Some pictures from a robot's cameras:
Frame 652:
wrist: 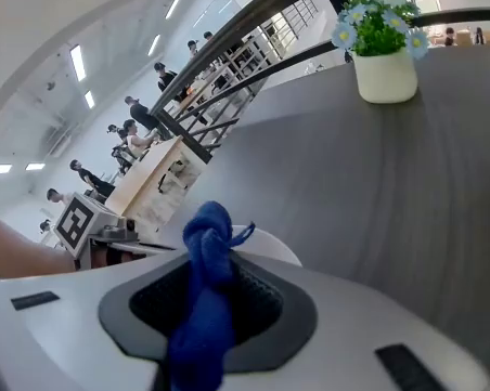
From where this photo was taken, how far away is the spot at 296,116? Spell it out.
thirteen inches
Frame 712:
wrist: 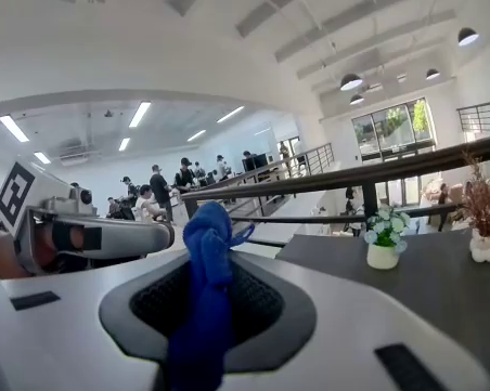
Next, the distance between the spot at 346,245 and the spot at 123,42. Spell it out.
ninety-nine inches
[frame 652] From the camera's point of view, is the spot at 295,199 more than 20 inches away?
no
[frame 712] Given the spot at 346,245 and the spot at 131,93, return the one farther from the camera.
the spot at 131,93
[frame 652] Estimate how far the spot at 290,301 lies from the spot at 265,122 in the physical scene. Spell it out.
sixteen inches
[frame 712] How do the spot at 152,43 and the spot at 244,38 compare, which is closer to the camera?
the spot at 152,43
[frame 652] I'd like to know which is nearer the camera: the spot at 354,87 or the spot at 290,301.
the spot at 290,301
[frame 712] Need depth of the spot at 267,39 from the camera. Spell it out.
one hundred thirteen inches
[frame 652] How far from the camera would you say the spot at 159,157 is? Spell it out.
thirty-nine inches
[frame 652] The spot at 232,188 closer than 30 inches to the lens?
yes
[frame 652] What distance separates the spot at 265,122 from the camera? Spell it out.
sixteen inches
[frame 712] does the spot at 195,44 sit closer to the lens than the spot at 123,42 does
no
